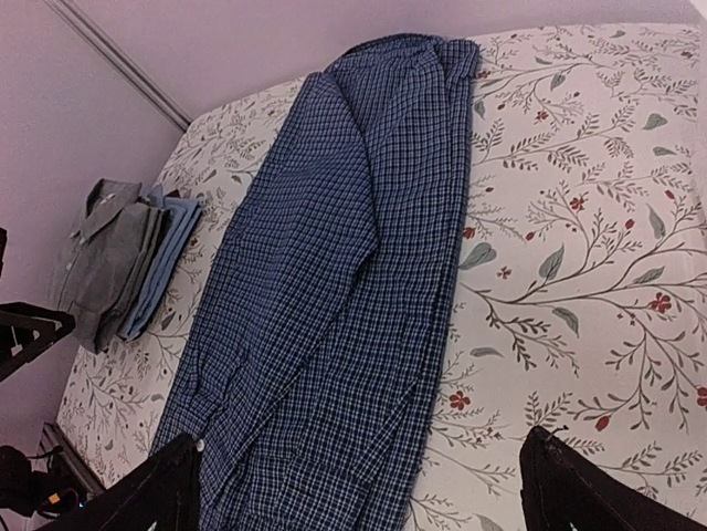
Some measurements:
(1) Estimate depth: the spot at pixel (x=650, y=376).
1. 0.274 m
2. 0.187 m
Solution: 2. 0.187 m
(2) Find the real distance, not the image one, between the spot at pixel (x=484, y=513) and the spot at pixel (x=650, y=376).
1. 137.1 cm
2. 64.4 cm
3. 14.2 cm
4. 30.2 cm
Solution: 3. 14.2 cm
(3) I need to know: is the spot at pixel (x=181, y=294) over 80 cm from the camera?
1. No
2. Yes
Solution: 1. No
